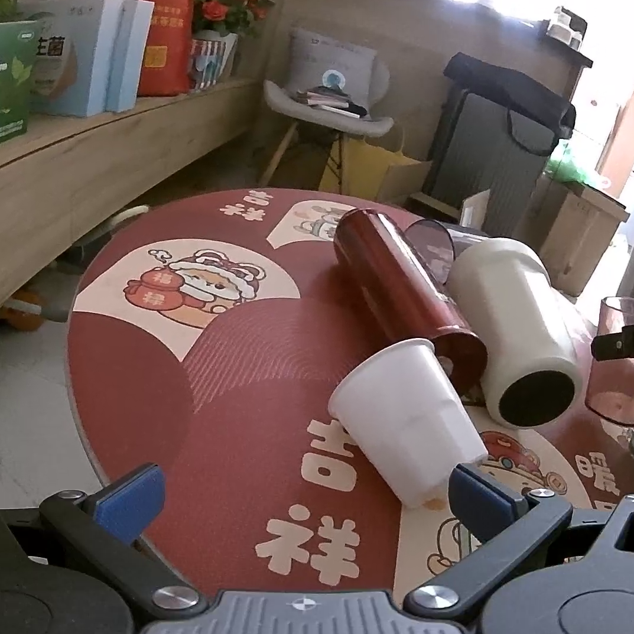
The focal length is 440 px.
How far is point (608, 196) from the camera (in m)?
1.470
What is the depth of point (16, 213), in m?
0.531
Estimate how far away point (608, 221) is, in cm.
152.4
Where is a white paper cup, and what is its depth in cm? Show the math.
Location: (399, 406)
Opposite edges: (364, 453), (453, 388)
Span in the image = √((453 − 364)² + (453 − 388)²) = 110 px
Physical span ≈ 5.2 cm
Depth = focal length × physical span / span in the image = 440 × 5.2 / 110 = 20.8 cm
